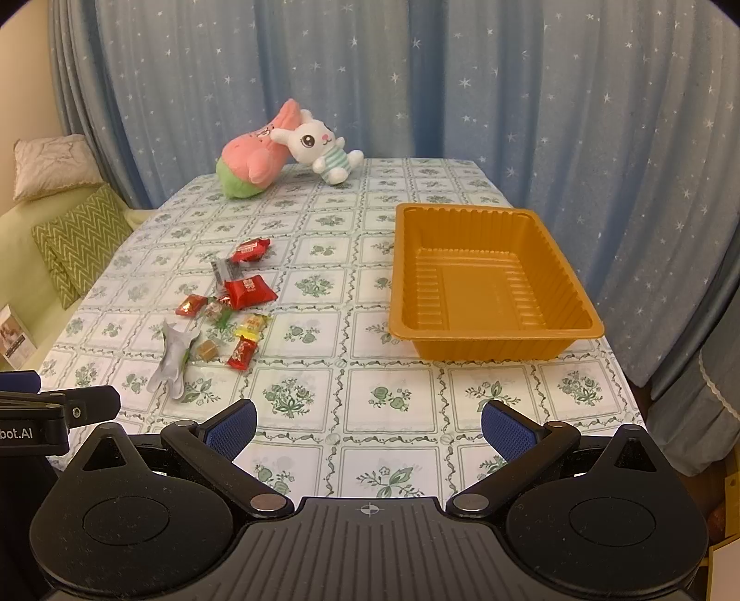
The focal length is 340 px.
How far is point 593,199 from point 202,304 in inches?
38.50

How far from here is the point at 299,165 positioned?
2.814ft

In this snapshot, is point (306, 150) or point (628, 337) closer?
point (306, 150)

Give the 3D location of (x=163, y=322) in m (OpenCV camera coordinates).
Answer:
(-0.285, 0.003, 0.421)

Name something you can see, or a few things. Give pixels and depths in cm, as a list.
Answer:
- bigger red packet (248,290): 42.0 cm
- empty orange tray (490,285): 44.9 cm

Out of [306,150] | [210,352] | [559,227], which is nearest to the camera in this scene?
[210,352]

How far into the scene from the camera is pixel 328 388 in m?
0.340

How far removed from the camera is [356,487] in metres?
0.264

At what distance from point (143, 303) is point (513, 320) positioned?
530 millimetres

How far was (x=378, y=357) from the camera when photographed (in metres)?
0.365

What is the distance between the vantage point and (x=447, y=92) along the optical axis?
2.519 ft

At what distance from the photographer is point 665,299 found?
2.944 ft

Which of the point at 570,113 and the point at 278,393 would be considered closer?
the point at 278,393

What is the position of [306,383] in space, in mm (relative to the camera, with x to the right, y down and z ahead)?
(-64, 64, 345)

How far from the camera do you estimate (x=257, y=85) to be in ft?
2.862

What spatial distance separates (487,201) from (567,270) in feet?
1.053

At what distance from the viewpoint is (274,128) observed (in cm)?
65.2

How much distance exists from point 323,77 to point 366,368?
870 millimetres
